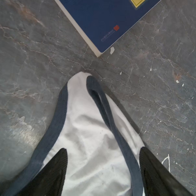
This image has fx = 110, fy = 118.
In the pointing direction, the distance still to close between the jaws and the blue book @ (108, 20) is 108 mm.
